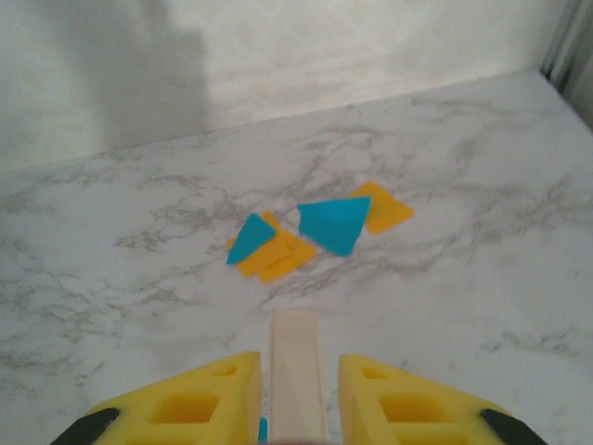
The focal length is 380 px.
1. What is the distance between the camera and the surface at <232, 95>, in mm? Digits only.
480
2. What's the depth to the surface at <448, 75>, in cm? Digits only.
48.9
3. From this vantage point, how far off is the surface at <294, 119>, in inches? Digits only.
20.0
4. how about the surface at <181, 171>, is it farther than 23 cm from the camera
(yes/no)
yes
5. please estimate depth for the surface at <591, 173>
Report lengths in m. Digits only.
0.383
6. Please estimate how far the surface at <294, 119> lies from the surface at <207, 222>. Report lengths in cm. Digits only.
18.9
